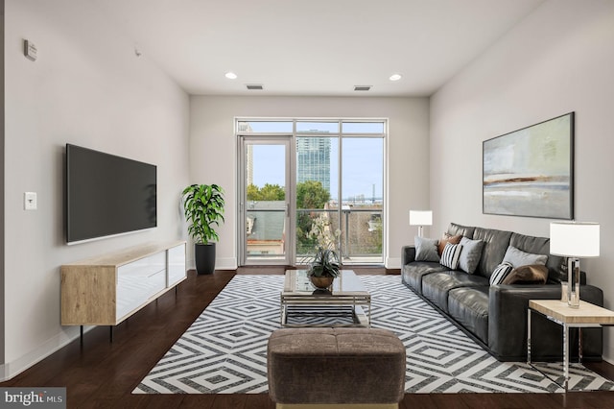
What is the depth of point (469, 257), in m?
4.305
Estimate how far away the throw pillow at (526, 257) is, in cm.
346.5
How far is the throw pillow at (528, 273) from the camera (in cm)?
307.6
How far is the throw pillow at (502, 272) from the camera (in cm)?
338.7
